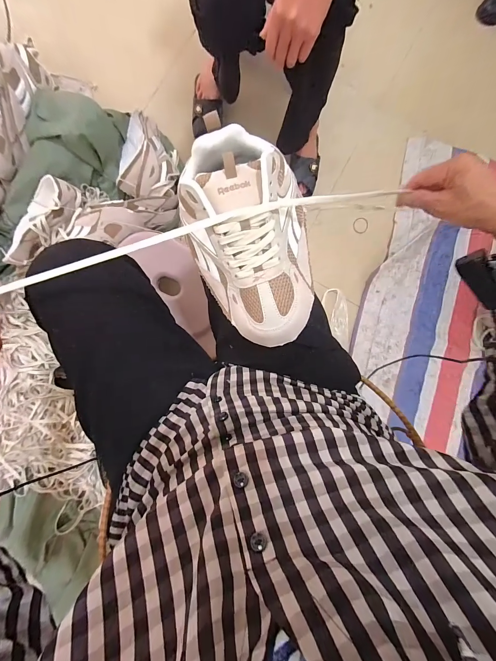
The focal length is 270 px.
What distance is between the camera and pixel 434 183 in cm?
30.9

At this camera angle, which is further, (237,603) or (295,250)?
(295,250)

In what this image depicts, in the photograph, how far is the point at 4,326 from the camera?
0.703 m

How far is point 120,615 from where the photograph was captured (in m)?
0.177

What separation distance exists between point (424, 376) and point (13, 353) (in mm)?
1127

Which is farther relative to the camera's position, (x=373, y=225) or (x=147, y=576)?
(x=373, y=225)

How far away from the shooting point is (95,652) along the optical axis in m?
0.164

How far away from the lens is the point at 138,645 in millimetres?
166

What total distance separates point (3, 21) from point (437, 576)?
134.2 cm

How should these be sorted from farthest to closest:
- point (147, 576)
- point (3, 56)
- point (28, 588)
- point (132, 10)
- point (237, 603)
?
point (132, 10)
point (3, 56)
point (28, 588)
point (147, 576)
point (237, 603)

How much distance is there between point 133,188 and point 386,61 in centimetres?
84.9

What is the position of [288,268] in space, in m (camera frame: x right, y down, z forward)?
(0.046, -0.070, 0.303)

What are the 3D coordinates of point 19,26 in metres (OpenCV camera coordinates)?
(-0.609, -0.810, 0.719)

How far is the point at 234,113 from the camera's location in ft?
2.559

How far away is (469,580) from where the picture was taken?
144 mm

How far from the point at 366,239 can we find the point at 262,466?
2.632 feet

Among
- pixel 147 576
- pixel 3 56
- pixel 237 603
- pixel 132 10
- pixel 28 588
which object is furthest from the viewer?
pixel 132 10

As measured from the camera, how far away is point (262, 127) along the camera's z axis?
799 mm

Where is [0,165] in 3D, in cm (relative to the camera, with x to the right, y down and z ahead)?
(-60.8, -40.6, 66.1)

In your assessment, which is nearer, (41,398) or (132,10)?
(41,398)

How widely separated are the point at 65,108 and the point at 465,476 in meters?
0.987

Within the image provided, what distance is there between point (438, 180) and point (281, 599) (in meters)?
0.407

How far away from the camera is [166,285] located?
0.604 m
